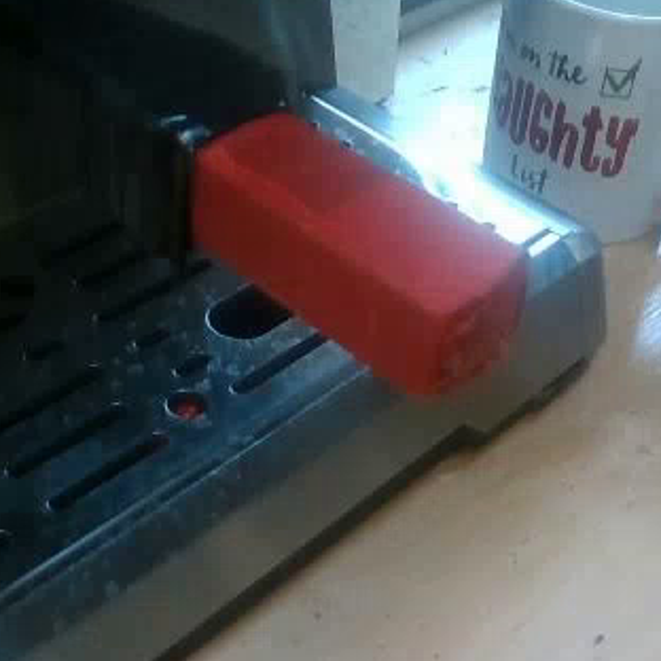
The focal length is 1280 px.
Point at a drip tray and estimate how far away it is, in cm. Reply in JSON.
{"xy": [43, 467], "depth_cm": 31.6}
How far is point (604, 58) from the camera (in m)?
0.447
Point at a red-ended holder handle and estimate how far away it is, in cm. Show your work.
Location: (414, 287)
Endpoints: (197, 163), (507, 345)
Size in the image = sqrt((507 - 197)^2 + (345 - 163)^2) = 359 px
Physical size ≈ 5.0 cm
Distance from the camera = focal length * physical size / size in the image = 1280 * 5.0 / 359 = 17.8 cm
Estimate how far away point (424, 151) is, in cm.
43.6
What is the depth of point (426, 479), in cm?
40.5
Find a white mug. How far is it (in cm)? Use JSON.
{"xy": [606, 54], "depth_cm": 44.6}
